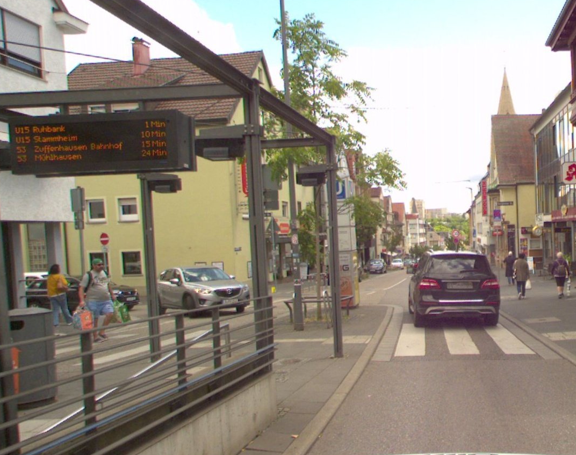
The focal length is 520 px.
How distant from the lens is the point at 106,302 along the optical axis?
44.0 ft

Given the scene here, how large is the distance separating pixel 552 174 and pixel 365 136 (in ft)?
93.9

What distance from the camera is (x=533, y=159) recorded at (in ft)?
140

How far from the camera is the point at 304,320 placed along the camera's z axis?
13170 mm

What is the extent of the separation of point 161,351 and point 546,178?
44505 millimetres

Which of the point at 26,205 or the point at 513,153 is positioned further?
the point at 513,153

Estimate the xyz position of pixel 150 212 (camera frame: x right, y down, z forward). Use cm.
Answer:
(-657, -71, 3058)

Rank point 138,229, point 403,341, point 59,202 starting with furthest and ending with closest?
1. point 138,229
2. point 59,202
3. point 403,341

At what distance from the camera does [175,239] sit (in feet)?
98.8

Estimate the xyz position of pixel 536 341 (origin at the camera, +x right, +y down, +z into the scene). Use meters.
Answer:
(4.40, 2.04, 8.52)

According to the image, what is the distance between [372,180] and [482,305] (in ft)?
14.6

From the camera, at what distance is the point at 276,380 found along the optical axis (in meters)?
5.17

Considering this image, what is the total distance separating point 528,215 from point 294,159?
36158 mm

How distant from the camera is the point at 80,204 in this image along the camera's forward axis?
15907mm

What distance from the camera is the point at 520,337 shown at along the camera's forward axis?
30.3ft

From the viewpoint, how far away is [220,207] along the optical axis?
1147 inches

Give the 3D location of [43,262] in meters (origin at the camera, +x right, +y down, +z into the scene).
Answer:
(-12.35, 1.97, 33.31)

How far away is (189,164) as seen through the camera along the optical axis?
574cm

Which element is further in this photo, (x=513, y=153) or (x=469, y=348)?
(x=513, y=153)

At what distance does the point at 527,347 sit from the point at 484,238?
56.4 metres

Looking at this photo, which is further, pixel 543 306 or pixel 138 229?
pixel 138 229

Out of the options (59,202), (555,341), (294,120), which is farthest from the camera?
(59,202)

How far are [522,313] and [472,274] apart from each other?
3.57 meters
